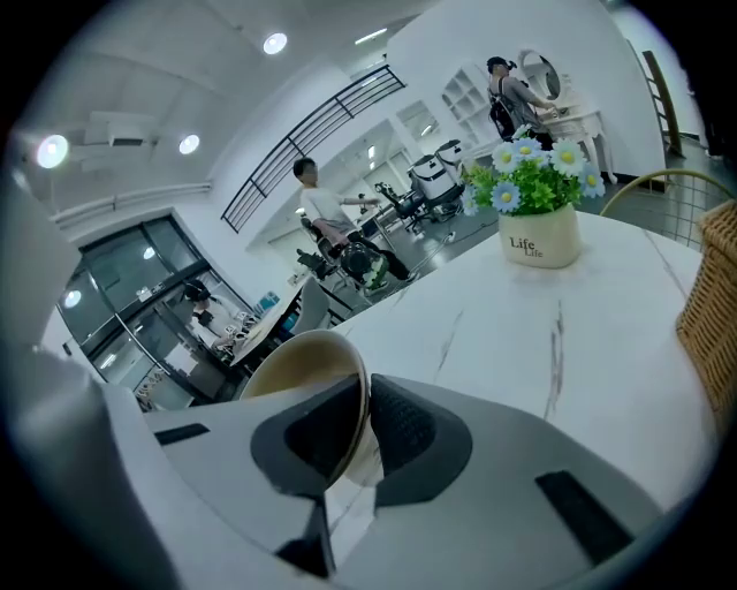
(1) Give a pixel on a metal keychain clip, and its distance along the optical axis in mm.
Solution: Not found
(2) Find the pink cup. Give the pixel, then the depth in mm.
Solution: Not visible
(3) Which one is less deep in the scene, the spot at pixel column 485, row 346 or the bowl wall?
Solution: The bowl wall
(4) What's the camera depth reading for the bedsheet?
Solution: No bedsheet in this image
